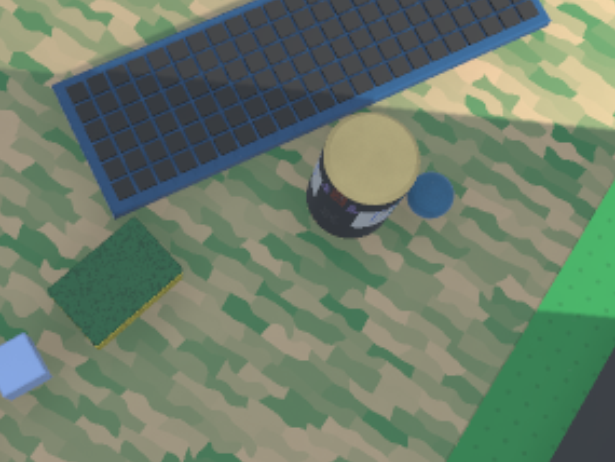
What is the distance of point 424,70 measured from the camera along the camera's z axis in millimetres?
816

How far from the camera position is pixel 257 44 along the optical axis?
80.2cm

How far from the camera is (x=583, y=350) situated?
1634 mm

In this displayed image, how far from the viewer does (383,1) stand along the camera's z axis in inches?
32.49

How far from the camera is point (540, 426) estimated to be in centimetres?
158.8

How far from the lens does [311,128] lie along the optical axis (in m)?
0.79

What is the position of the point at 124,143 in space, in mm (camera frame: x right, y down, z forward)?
(-156, -74, 760)

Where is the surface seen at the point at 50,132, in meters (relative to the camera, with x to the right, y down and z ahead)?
(-0.223, -0.085, 0.771)

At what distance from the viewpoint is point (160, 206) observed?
0.77 metres

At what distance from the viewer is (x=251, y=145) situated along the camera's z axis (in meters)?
0.78

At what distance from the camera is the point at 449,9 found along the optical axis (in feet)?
2.73
